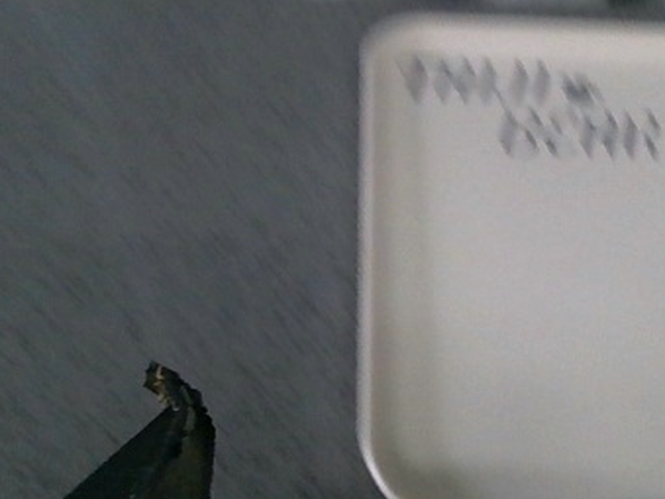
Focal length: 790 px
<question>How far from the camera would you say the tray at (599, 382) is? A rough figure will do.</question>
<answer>30 centimetres</answer>
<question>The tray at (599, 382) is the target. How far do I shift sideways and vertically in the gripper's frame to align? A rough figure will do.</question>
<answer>right by 6 centimetres, then down by 12 centimetres</answer>
